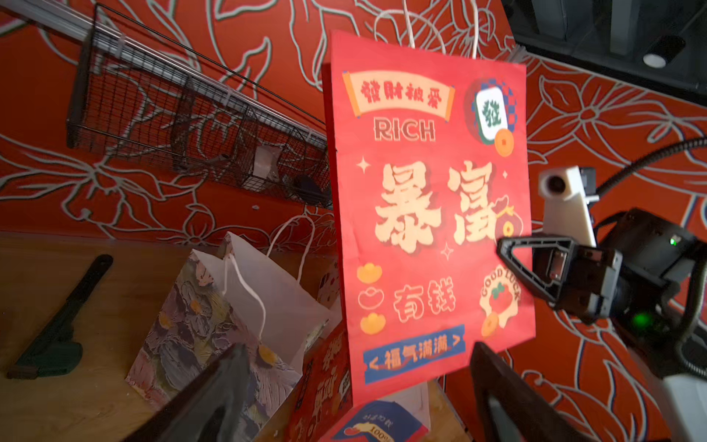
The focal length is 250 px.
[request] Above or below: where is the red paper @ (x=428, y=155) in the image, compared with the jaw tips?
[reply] Above.
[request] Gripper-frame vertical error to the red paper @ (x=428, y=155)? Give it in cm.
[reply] up: 3.4
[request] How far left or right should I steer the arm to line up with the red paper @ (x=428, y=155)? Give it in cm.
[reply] right: 6.0
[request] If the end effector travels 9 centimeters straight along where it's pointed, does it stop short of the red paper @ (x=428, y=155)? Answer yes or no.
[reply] Yes.
